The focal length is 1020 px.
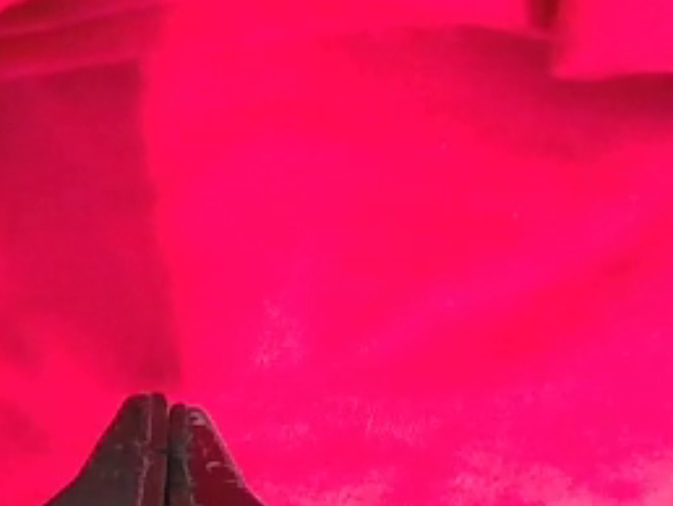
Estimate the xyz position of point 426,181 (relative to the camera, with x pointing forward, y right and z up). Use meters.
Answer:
(0.156, 0.013, 0.010)

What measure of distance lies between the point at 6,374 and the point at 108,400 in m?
0.016

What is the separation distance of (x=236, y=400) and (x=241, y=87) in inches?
1.88

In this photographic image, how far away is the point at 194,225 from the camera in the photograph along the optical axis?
0.486ft

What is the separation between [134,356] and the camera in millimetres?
150

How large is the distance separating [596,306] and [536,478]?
0.030 meters

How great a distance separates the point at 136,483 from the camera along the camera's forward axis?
0.105 meters

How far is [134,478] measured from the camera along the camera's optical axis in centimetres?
10.6

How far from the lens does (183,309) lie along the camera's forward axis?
0.151m

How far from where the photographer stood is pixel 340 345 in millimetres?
158

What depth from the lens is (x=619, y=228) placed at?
0.544 ft

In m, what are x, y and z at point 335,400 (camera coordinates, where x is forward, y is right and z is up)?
(0.160, -0.001, -0.023)

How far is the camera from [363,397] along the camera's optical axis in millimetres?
161

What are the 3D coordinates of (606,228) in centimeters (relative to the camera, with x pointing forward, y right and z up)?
(16.5, 4.1, 0.4)

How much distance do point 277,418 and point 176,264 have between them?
0.030 m

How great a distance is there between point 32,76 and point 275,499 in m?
0.076

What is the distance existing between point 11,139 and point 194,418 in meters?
0.046

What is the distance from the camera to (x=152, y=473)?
0.110 metres
